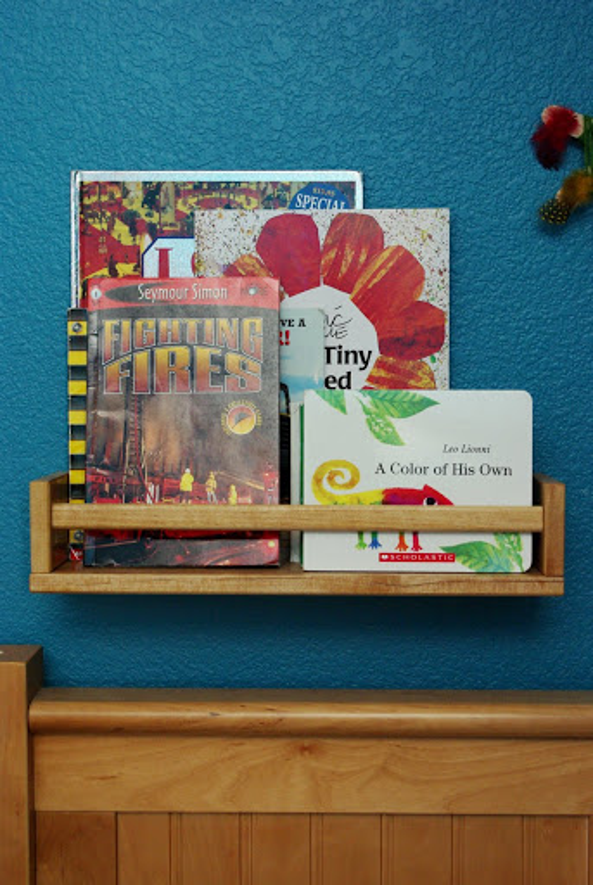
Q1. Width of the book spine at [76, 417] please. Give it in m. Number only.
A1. 0.013

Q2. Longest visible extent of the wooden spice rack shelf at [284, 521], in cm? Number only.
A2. 39.1

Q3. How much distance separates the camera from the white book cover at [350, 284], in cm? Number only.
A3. 100.2

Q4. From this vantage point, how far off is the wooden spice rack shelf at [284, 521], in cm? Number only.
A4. 94.3

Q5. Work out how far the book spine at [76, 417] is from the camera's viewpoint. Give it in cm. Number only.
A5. 98.2

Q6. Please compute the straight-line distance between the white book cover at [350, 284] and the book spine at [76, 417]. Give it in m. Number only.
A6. 0.239

